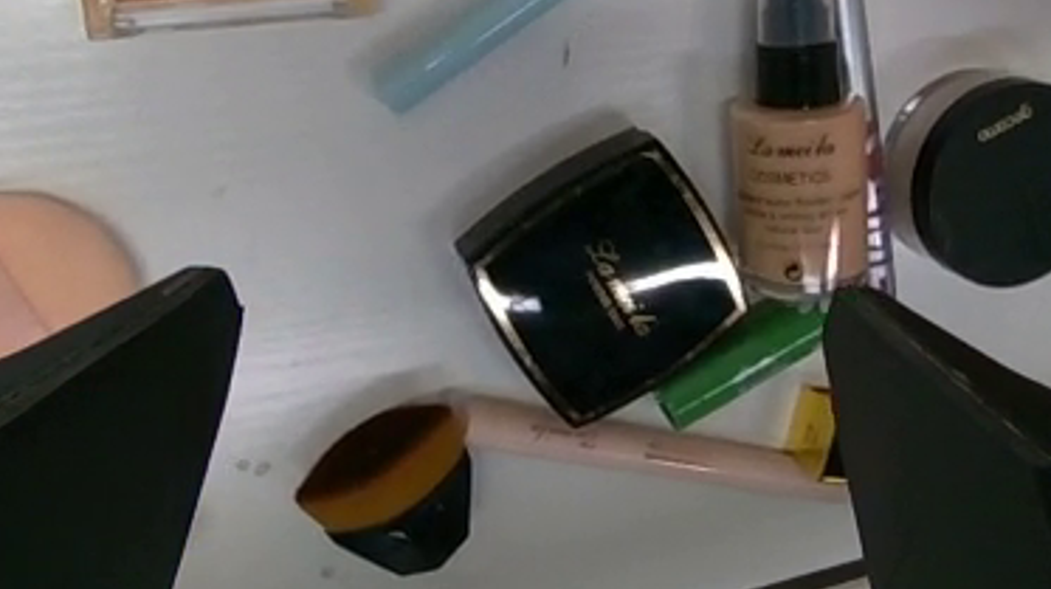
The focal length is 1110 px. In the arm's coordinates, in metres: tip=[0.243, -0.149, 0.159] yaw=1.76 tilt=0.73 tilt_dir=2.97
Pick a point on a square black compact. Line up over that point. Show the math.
Square black compact: at (604, 271)
Spot straight below the gripper: (379, 124)
Error right in the picture: about 0.056 m
Error up in the picture: about -0.040 m
Picture right, in the arm's axes = (cos(yaw), sin(yaw)) = (cos(1.76), sin(1.76)) = (-0.188, 0.982)
Picture up, in the arm's axes = (-sin(yaw), cos(yaw)) = (-0.982, -0.188)
Move = error right * picture right + error up * picture up = 0.056 * (-0.188, 0.982) + (-0.040) * (-0.982, -0.188) = (0.029, 0.063) m
Target = tip + move = (0.243, -0.149) + (0.029, 0.063) = (0.272, -0.086) m
Distance to move = sqrt(0.029^2 + 0.063^2) = 0.069 m
Lined up before moving (within 0.02 m)? 0.069 >= 0.02, so no
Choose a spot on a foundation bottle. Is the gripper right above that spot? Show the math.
Foundation bottle: at (798, 131)
Spot straight below the gripper: (379, 124)
Error right in the picture: about 0.106 m
Error up in the picture: about -0.002 m
Picture right, in the arm's axes = (cos(yaw), sin(yaw)) = (cos(1.76), sin(1.76)) = (-0.188, 0.982)
Picture up, in the arm's axes = (-sin(yaw), cos(yaw)) = (-0.982, -0.188)
Move = error right * picture right + error up * picture up = 0.106 * (-0.188, 0.982) + (-0.002) * (-0.982, -0.188) = (-0.018, 0.104) m
Target = tip + move = (0.243, -0.149) + (-0.018, 0.104) = (0.225, -0.045) m
Distance to move = sqrt((-0.018)^2 + 0.104^2) = 0.106 m
Lined up (within 0.02 m)? 0.106 >= 0.02, so no
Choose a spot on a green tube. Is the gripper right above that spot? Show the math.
Green tube: at (779, 333)
Spot straight below the gripper: (379, 124)
Error right in the picture: about 0.111 m
Error up in the picture: about -0.064 m
Picture right, in the arm's axes = (cos(yaw), sin(yaw)) = (cos(1.76), sin(1.76)) = (-0.188, 0.982)
Picture up, in the arm's axes = (-sin(yaw), cos(yaw)) = (-0.982, -0.188)
Move = error right * picture right + error up * picture up = 0.111 * (-0.188, 0.982) + (-0.064) * (-0.982, -0.188) = (0.042, 0.121) m
Target = tip + move = (0.243, -0.149) + (0.042, 0.121) = (0.285, -0.028) m
Distance to move = sqrt(0.042^2 + 0.121^2) = 0.128 m
Lined up (within 0.02 m)? 0.128 >= 0.02, so no
